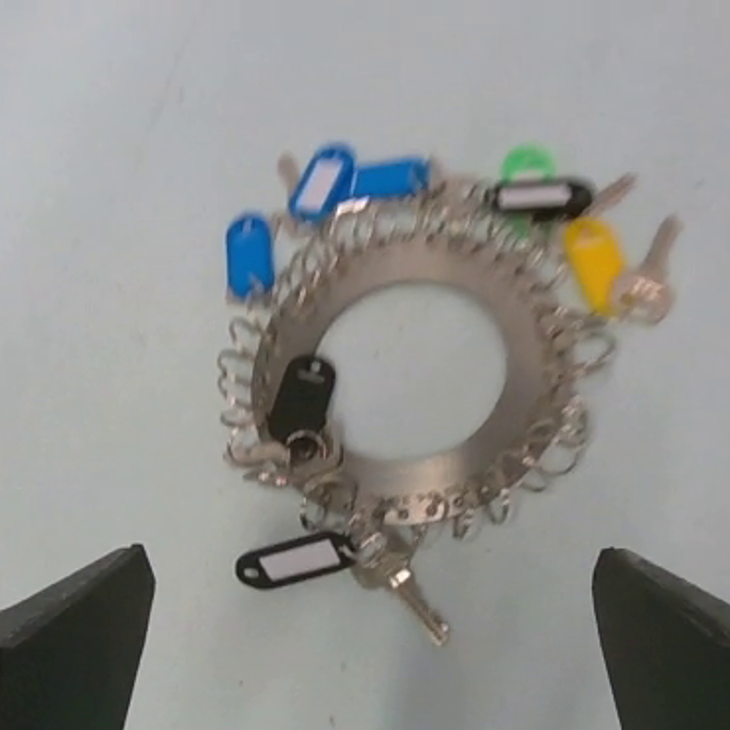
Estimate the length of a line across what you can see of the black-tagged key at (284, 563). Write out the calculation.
True size ≈ 4.9 cm
Endpoints: (236, 577), (353, 545)
Apparent size = sqrt((353 - 236)^2 + (577 - 545)^2) = 121 px
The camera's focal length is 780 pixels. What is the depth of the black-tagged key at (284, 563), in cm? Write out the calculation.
Depth = focal length * true size / apparent size = 780 * 4.9 / 121 = 31.6 cm
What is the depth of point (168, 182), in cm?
41.0
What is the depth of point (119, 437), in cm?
35.8
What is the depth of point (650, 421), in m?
0.312
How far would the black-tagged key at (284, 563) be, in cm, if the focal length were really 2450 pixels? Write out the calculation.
Depth = focal length * true size / apparent size = 2450 * 4.9 / 121 = 99.2 cm
